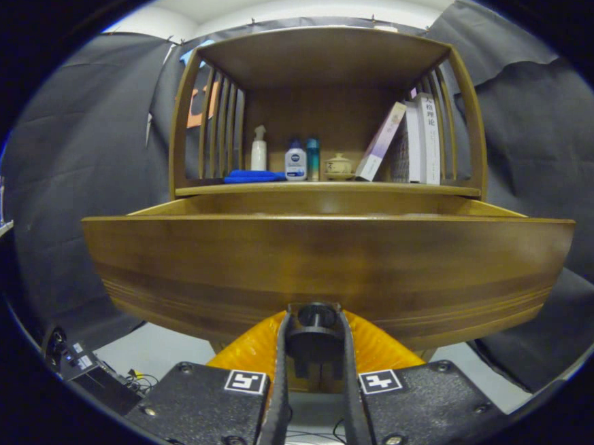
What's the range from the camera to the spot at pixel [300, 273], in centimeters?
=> 13.8 centimeters
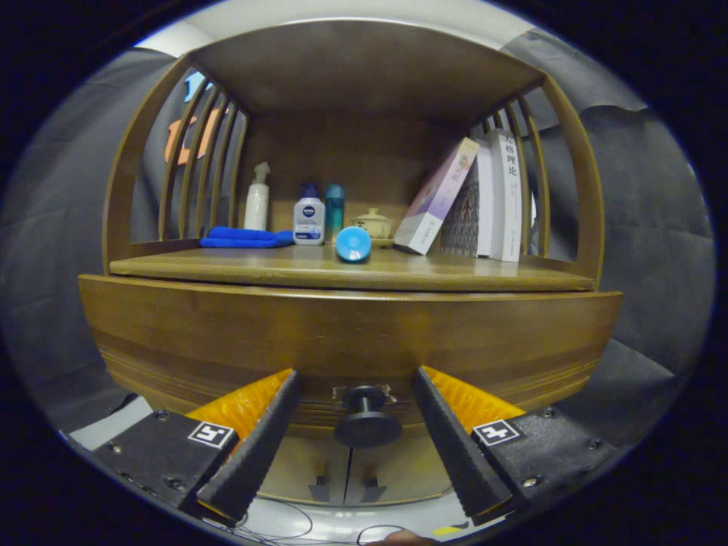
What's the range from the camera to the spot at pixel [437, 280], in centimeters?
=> 15.3 centimeters
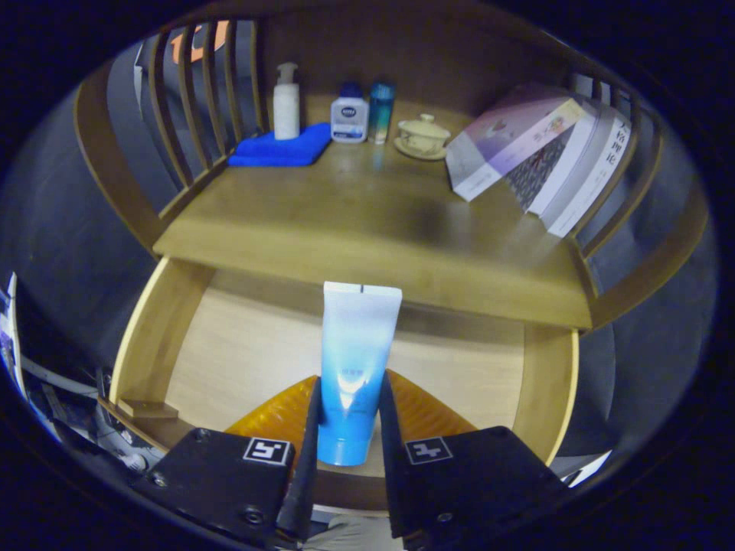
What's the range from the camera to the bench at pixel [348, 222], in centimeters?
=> 24.7 centimeters
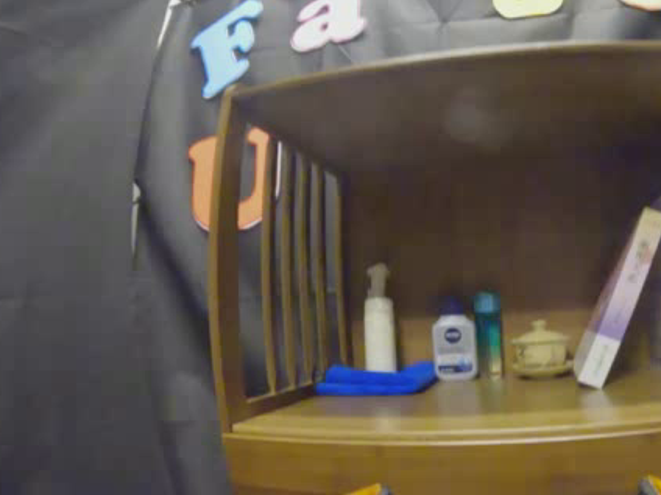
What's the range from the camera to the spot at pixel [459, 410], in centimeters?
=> 47.7 centimeters
